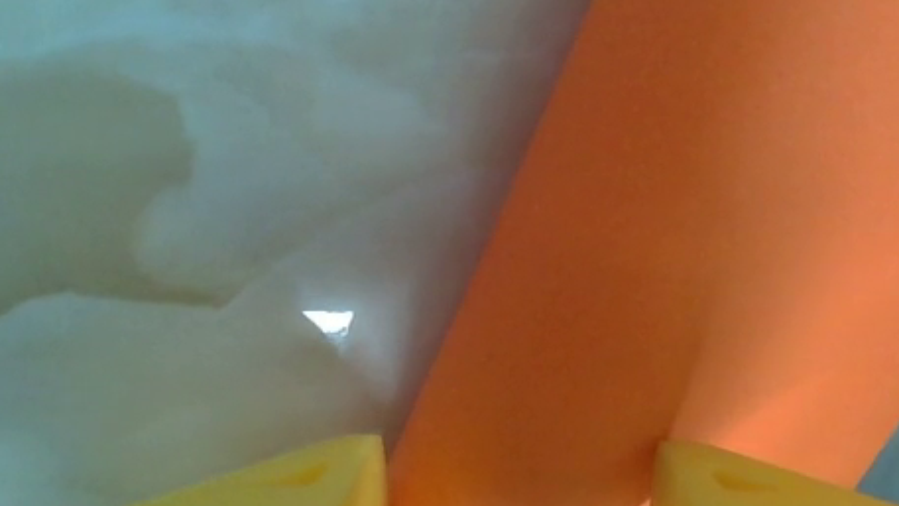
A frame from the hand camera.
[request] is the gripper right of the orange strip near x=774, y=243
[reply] no
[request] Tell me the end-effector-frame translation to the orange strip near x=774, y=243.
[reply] right 1.3 inches, up 0.9 inches and forward 0.7 inches
